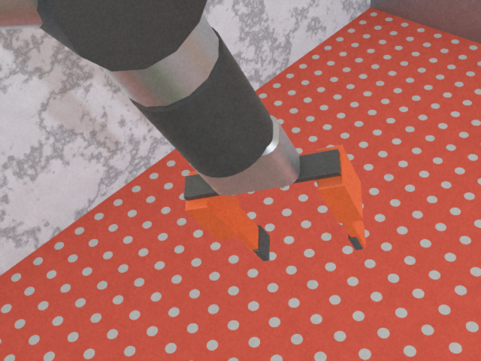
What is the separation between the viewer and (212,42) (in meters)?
0.288

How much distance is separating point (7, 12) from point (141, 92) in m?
0.080

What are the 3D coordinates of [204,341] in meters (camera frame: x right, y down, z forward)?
(-0.044, 0.194, 0.732)

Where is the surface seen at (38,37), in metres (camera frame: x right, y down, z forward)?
(-0.242, -0.171, 0.730)

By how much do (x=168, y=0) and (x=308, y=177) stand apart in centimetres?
17.9

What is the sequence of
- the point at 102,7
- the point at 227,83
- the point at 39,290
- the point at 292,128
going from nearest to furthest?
the point at 102,7 → the point at 227,83 → the point at 39,290 → the point at 292,128

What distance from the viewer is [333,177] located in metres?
0.384

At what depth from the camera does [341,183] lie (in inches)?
14.96

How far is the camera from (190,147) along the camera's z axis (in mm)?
323

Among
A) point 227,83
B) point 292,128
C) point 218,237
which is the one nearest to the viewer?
point 227,83

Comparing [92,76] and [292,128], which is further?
[292,128]

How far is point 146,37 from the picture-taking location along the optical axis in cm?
23.8

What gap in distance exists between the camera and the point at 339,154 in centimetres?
38.8

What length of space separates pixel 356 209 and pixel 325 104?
637 mm

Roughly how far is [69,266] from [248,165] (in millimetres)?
568

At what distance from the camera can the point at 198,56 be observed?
10.96 inches

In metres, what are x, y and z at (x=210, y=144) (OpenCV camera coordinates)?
(-0.016, -0.019, 0.319)

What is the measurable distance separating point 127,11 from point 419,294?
2.002 ft

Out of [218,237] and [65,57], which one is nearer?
[218,237]

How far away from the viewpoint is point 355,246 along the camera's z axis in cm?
47.4

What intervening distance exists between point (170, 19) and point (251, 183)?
0.522 ft

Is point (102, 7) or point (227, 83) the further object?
point (227, 83)

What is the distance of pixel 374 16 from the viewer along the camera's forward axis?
47.16 inches
